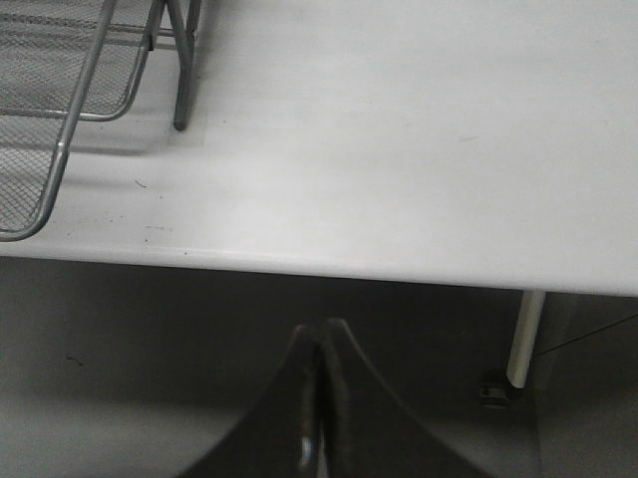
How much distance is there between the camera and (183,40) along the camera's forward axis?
0.405 m

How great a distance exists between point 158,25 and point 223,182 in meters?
0.126

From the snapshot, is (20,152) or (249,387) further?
(249,387)

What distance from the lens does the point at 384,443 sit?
0.066 meters

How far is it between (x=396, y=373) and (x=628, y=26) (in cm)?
76.3

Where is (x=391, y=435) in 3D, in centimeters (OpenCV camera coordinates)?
(1.0, 2.9, 6.8)

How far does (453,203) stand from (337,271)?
109 mm

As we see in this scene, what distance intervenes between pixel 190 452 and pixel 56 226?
75.2 cm

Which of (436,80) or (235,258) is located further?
(436,80)

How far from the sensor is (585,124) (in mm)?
429

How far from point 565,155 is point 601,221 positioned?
0.205 ft

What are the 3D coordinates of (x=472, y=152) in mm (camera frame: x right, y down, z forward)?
(131, -63, 413)

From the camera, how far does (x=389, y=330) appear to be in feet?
3.497

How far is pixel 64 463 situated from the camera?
0.969 m

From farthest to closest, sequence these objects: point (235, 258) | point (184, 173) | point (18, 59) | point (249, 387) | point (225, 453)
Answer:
point (249, 387)
point (18, 59)
point (184, 173)
point (235, 258)
point (225, 453)

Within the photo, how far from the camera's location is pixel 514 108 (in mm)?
434

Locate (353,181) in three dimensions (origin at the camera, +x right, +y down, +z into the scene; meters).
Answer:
(0.031, -0.037, 0.399)

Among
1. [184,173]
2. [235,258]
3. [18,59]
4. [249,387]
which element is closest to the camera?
[235,258]

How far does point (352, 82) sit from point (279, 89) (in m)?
0.065

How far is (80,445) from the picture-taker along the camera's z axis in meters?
0.981

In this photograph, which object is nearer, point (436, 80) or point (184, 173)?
point (184, 173)

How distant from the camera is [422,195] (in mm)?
395

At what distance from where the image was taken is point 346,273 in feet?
1.219
